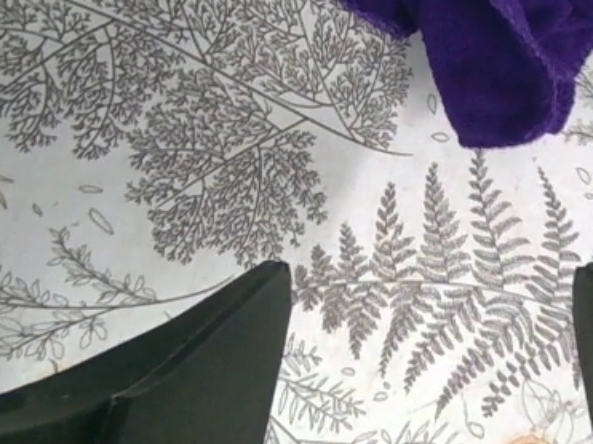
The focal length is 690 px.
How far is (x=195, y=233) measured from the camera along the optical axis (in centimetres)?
21.9

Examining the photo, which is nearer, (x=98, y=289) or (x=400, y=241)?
(x=98, y=289)

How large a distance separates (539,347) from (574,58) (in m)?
0.115

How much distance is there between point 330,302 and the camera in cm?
23.6

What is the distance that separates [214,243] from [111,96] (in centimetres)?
5.2

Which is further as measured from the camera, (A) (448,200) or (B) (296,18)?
(A) (448,200)

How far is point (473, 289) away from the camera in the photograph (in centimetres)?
25.1

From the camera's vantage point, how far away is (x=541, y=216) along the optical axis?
0.836 ft

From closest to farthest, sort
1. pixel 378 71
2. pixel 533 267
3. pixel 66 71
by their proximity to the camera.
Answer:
pixel 66 71, pixel 378 71, pixel 533 267

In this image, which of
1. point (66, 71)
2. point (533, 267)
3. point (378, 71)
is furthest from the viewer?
point (533, 267)

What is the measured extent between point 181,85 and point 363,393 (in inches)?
4.74

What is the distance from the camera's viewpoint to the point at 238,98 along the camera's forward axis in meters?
0.216

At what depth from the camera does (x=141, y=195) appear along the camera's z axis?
0.699 feet

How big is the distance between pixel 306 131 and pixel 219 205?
1.39 inches

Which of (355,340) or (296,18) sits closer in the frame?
(296,18)

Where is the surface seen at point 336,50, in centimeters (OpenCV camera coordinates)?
(1.3, -5.5, 22.1)

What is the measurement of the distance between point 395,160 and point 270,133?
0.044 meters

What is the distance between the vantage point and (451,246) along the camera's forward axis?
9.66 inches

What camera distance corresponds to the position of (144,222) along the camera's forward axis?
215 mm

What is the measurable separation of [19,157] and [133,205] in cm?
3.1

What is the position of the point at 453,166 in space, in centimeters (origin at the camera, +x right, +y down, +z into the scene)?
(5.6, -2.0, 24.0)

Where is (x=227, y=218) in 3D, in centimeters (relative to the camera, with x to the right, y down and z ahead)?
(-2.0, -0.1, 22.1)

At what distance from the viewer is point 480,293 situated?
0.252 m
